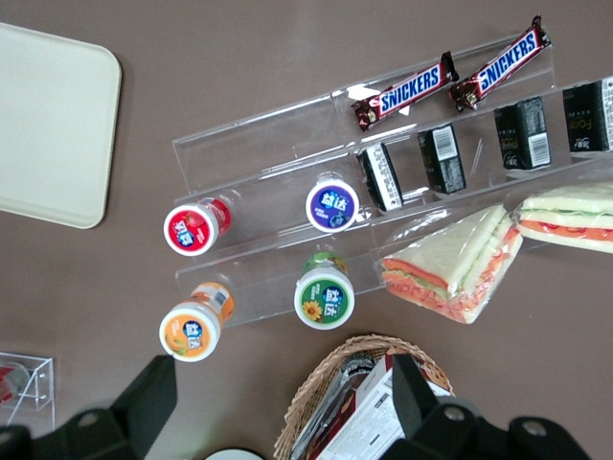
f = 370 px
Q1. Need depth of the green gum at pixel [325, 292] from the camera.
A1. I'd estimate 33.5 cm.

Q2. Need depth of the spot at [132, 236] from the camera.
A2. I'd estimate 56.6 cm.

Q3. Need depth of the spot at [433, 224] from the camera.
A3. I'd estimate 43.0 cm.

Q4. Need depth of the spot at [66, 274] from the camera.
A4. I'd estimate 58.2 cm.

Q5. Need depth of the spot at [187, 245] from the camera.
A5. I'd estimate 39.4 cm.

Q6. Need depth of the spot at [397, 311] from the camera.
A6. I'd estimate 57.2 cm.

